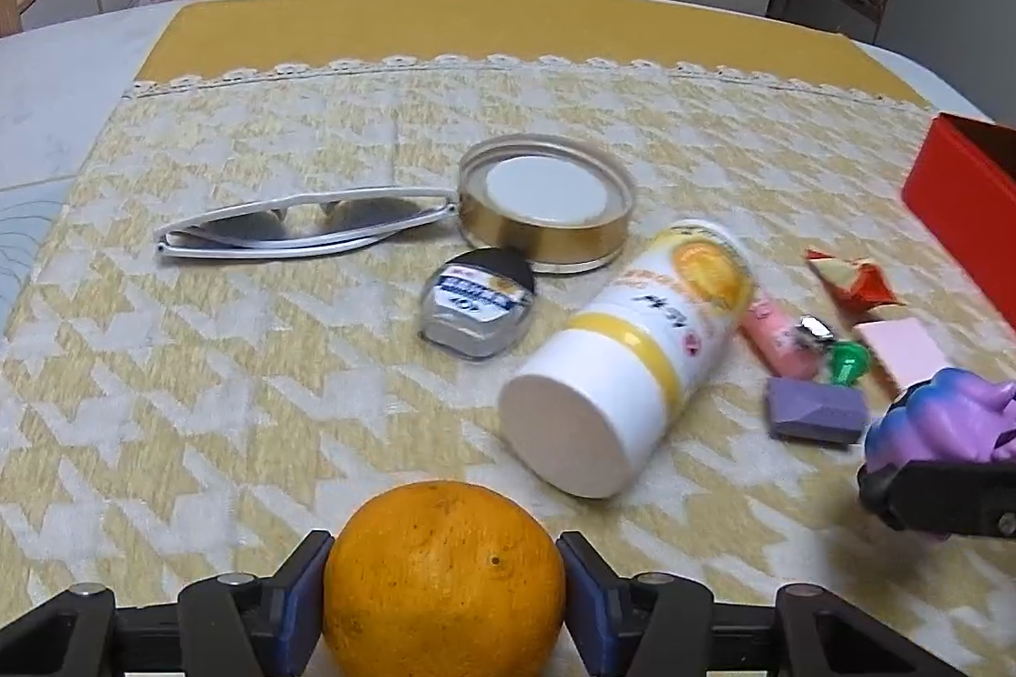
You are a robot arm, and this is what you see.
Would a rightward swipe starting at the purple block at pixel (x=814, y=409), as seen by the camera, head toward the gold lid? No
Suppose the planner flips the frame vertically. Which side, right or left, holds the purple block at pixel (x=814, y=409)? Right
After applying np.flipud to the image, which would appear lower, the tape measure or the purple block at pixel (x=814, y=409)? The tape measure
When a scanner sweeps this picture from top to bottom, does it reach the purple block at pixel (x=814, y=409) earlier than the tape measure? No
